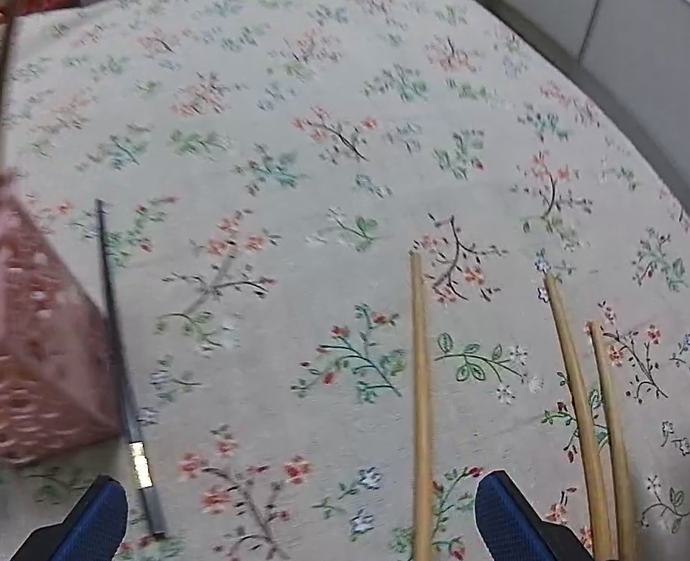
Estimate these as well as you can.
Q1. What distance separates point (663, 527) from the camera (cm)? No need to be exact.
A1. 15

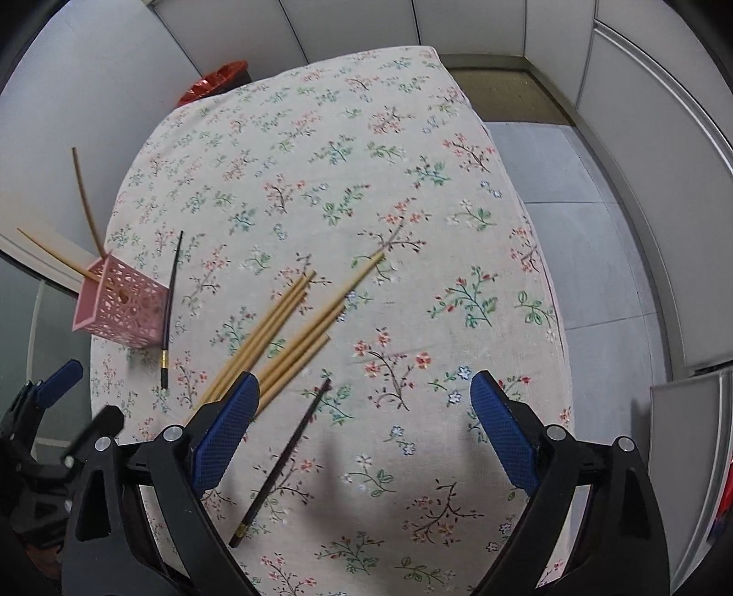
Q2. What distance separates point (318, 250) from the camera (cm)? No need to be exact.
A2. 24

